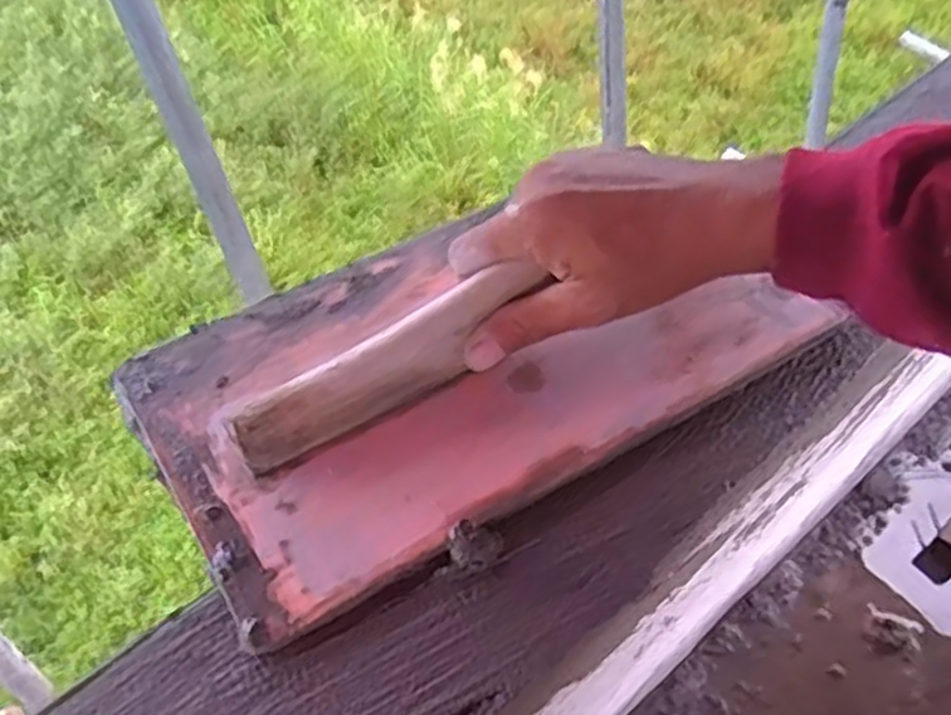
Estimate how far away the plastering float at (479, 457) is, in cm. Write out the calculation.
Opposite edges: (236, 629), (842, 307)
Physical size ≈ 32.4 cm
Apparent size = sqrt((842 - 236)^2 + (629 - 307)^2) = 686 px
Focal length ≈ 850 px
Distance from the camera = focal length * physical size / apparent size = 850 * 32.4 / 686 = 40.1 cm
